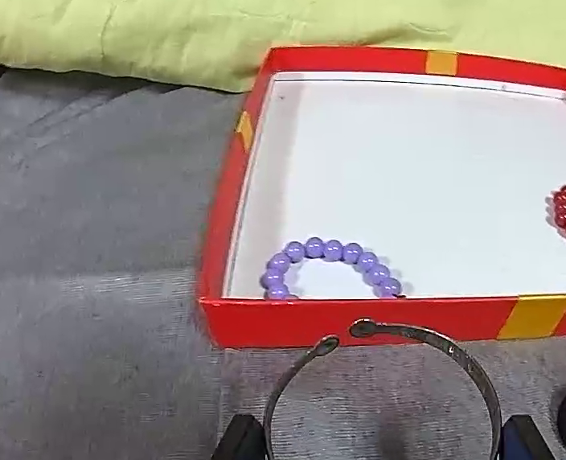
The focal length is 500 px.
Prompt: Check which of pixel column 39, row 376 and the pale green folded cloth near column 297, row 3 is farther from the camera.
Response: The pale green folded cloth near column 297, row 3

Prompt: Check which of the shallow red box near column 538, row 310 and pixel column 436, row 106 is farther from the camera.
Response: Pixel column 436, row 106

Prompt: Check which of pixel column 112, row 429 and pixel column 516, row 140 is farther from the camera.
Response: Pixel column 516, row 140

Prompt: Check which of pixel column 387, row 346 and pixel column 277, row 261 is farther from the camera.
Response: Pixel column 277, row 261

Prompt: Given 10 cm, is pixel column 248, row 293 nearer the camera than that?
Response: No

